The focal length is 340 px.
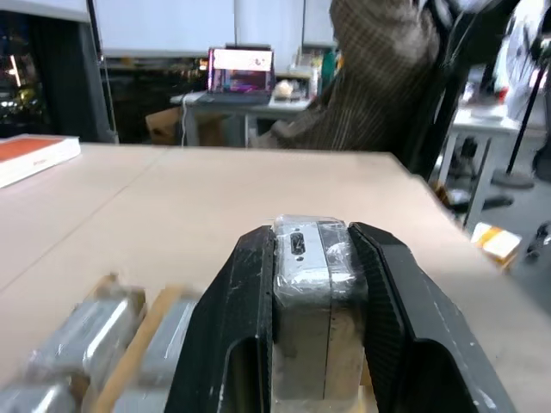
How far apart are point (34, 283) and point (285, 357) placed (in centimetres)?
25.4

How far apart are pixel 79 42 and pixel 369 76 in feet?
3.25

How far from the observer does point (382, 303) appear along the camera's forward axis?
0.07 meters

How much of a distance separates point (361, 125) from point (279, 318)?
0.77 m

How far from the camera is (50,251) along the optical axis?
294 mm

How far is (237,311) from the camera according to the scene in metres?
0.06

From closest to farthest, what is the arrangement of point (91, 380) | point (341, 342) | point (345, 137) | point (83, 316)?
point (341, 342)
point (91, 380)
point (83, 316)
point (345, 137)

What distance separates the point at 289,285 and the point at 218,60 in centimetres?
156.1

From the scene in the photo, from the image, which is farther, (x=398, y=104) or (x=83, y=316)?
(x=398, y=104)

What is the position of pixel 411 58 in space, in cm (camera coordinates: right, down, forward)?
(26.8, -29.7, 65.8)

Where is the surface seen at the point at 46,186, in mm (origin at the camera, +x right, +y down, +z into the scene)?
(-292, -30, 427)

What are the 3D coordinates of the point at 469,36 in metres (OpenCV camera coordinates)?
(0.368, -0.329, 0.632)

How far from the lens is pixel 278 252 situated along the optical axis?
85mm

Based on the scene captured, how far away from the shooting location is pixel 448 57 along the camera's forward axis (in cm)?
65.5

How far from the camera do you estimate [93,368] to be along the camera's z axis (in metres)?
0.14

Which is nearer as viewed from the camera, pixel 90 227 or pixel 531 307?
pixel 531 307

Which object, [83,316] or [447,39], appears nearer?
[83,316]

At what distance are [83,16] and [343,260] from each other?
134.1cm

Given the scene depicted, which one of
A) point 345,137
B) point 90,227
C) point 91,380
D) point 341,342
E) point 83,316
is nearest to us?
point 341,342

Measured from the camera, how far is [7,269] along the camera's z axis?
0.880ft

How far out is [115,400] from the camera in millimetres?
128

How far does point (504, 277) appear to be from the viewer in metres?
0.28
